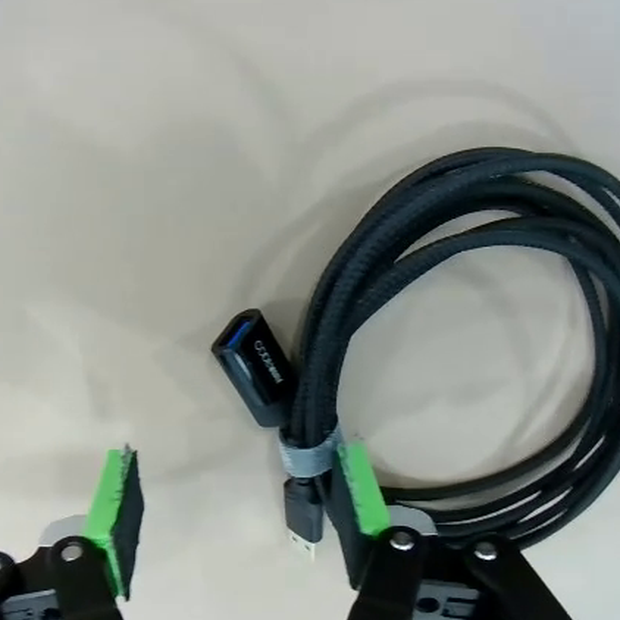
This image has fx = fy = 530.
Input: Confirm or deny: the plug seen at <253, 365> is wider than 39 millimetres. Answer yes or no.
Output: No
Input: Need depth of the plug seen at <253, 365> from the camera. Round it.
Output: ~14 centimetres
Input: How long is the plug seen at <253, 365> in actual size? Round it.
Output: ~3 centimetres
